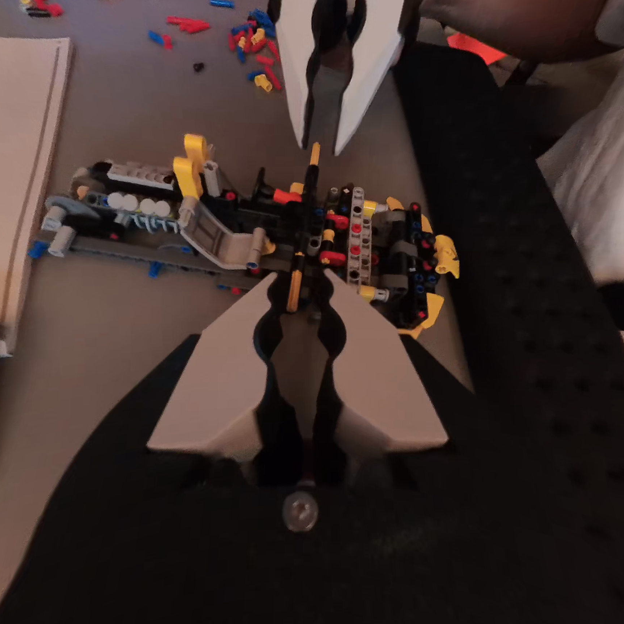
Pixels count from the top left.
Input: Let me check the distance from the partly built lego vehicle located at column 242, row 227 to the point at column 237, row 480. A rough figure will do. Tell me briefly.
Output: Best guess: 0.14 m.
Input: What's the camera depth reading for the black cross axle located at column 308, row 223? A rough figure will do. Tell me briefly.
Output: 0.16 m or so.
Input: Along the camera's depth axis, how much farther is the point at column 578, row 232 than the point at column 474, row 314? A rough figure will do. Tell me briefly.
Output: Estimated 0.05 m.
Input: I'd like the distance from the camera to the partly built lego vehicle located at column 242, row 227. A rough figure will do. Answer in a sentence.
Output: The depth is 0.17 m.
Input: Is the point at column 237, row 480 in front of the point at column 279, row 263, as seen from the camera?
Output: yes
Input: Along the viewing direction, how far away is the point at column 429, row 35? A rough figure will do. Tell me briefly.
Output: About 0.35 m from the camera.
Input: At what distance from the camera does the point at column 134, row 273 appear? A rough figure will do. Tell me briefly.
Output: About 0.17 m.
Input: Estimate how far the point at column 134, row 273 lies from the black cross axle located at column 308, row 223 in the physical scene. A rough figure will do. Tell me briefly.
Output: Roughly 0.11 m.
